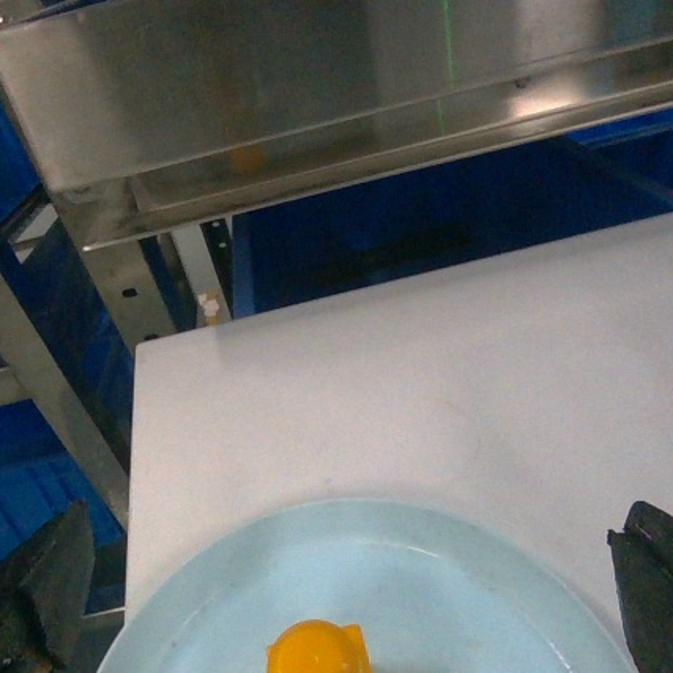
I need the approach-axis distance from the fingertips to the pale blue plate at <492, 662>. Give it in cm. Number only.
6.4
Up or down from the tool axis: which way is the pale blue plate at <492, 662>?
down
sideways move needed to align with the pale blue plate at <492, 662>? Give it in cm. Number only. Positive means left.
-6.1
